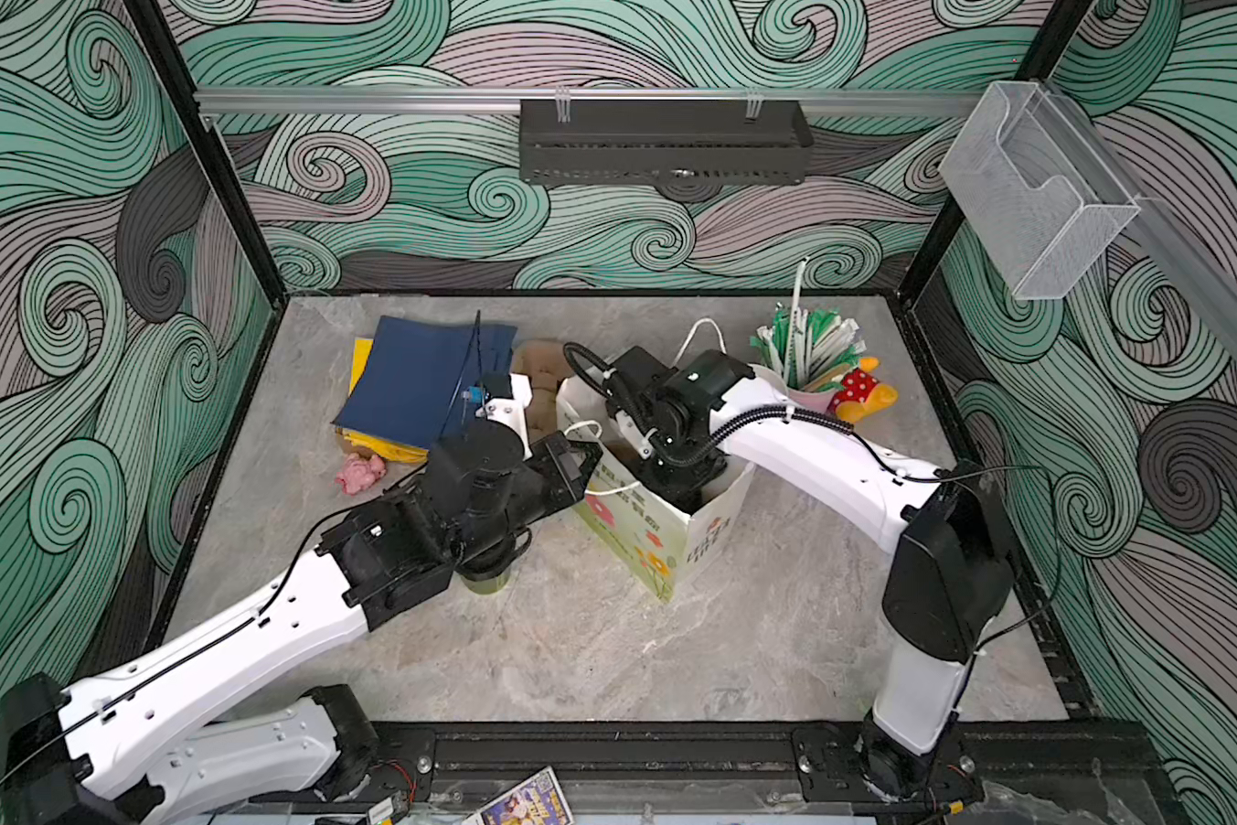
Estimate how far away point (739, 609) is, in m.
0.866
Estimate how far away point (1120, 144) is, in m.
0.808
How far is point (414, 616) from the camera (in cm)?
86.6
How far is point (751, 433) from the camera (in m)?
0.560
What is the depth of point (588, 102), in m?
0.961
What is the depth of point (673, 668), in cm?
81.7
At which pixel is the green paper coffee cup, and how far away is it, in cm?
(498, 583), 84.6 cm
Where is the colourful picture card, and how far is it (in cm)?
(531, 814), 70.4 cm
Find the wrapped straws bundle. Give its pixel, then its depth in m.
(807, 347), 0.937 m
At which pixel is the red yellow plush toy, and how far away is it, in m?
(861, 394), 1.022 m
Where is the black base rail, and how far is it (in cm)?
(1022, 761), 76.6 cm
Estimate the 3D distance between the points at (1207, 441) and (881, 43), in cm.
61.3
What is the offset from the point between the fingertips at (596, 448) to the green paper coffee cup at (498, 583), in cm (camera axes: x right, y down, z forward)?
-11.7, 19.4, 14.8
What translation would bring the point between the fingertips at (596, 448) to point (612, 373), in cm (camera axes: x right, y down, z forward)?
1.5, -7.9, -1.3
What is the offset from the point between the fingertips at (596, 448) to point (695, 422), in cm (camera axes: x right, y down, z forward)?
8.5, -3.8, -9.4
